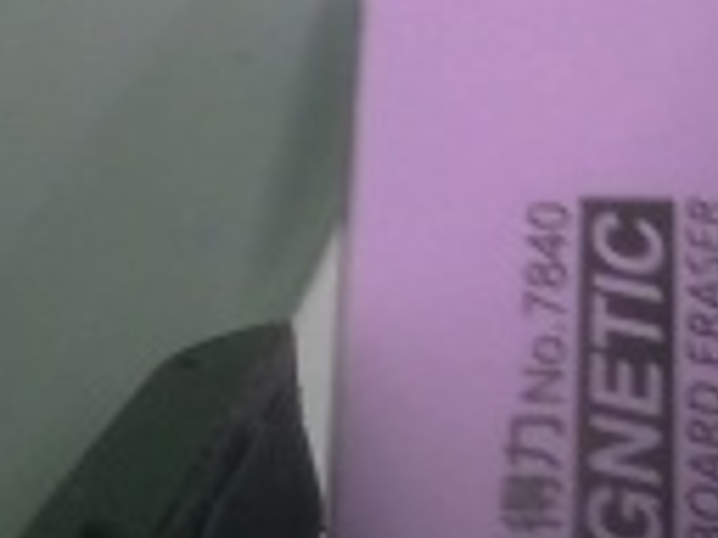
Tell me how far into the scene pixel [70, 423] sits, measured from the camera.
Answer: 11.9 cm
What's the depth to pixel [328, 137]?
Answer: 14.0 cm
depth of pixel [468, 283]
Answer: 9.3 cm
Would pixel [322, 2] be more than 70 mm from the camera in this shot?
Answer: yes
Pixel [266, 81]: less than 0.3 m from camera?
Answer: yes
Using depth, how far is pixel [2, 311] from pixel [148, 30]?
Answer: 2.8 cm
